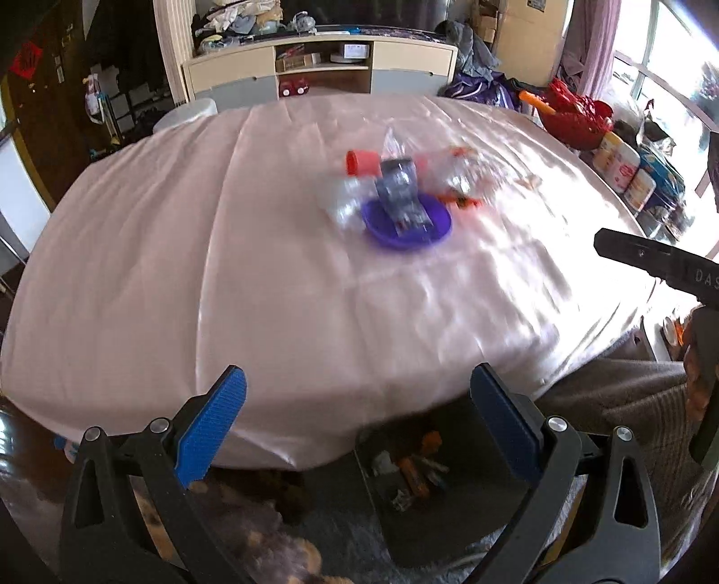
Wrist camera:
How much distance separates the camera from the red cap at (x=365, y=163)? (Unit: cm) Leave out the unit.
24.3

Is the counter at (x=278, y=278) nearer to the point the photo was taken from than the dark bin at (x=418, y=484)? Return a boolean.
true

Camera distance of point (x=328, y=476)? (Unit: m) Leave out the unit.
0.411

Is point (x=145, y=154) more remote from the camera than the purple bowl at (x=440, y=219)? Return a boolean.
true

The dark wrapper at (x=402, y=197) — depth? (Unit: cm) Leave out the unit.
20.1

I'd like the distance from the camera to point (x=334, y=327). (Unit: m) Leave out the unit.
0.178

